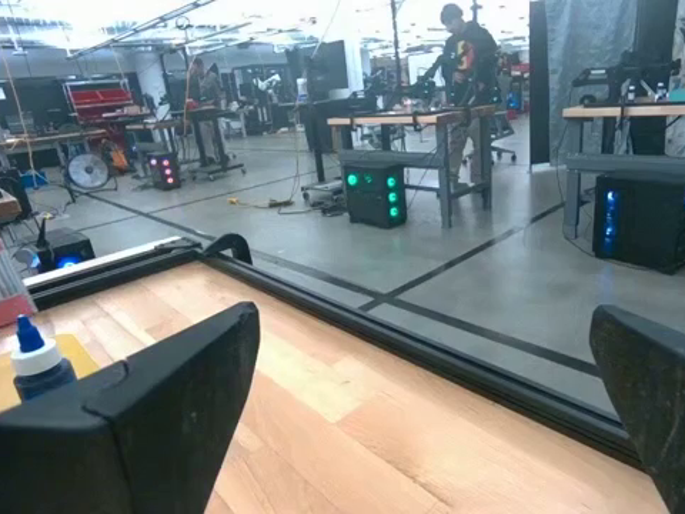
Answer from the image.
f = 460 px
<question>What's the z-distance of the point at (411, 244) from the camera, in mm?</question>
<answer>Roughly 3069 mm.</answer>
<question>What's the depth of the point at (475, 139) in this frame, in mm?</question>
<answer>Roughly 3437 mm.</answer>
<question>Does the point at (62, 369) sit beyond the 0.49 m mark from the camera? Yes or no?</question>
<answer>No.</answer>
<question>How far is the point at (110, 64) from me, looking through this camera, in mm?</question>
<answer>Roughly 4806 mm.</answer>
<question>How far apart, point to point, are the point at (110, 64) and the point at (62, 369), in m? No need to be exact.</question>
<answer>Roughly 5.31 m.</answer>
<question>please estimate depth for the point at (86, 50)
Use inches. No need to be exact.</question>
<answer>Roughly 185 in.</answer>
